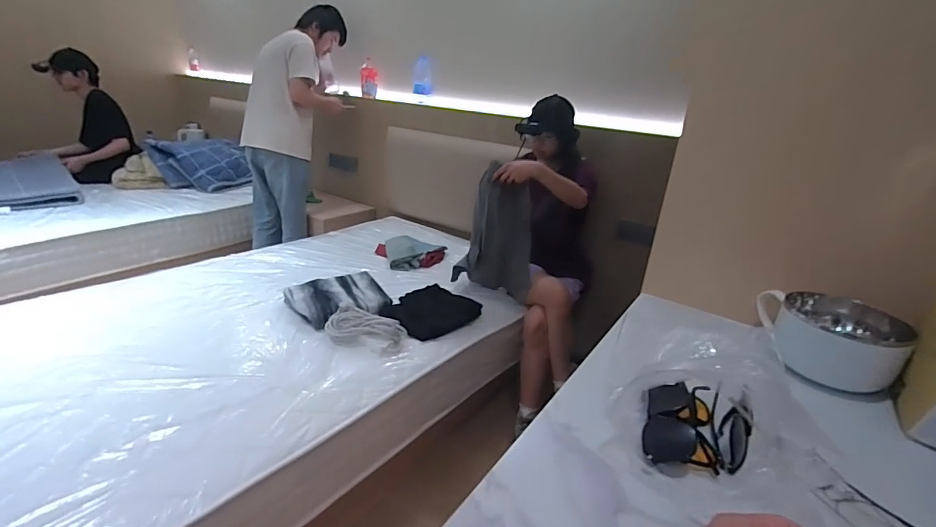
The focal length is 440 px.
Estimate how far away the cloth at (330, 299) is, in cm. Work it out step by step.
Opposite edges: (293, 311), (380, 286)
Real size ≈ 30.1 cm
Apparent size = √((380 - 293)² + (311 - 286)²) = 91 px
Depth = focal length × real size / apparent size = 440 × 30.1 / 91 = 145.5 cm
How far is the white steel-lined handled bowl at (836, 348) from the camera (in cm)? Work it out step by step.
Opposite edges: (755, 302), (907, 362)
Real size ≈ 25.0 cm
Apparent size = √((907 - 755)² + (362 - 302)²) = 163 px
Depth = focal length × real size / apparent size = 440 × 25.0 / 163 = 67.5 cm
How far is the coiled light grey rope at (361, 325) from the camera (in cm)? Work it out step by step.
Opposite edges: (328, 319), (402, 345)
Real size ≈ 23.2 cm
Apparent size = √((402 - 328)² + (345 - 319)²) = 78 px
Depth = focal length × real size / apparent size = 440 × 23.2 / 78 = 130.9 cm
